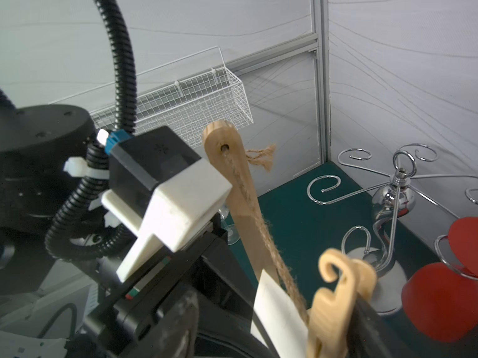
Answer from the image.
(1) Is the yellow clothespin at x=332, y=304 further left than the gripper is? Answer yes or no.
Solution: No
